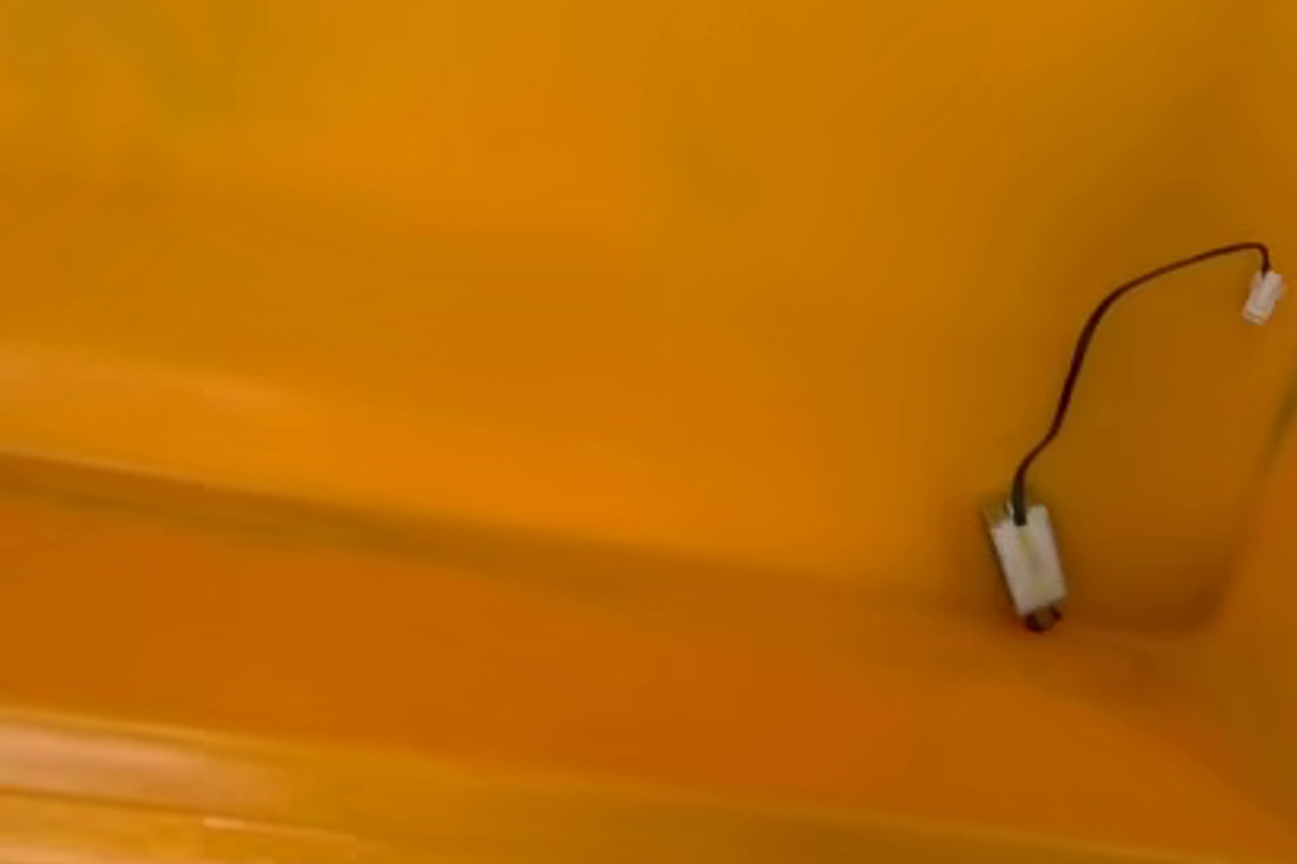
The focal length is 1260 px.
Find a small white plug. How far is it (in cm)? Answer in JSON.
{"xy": [1034, 569], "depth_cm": 23.3}
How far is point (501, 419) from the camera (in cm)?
22.3
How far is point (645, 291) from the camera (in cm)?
21.5
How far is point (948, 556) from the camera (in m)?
0.24
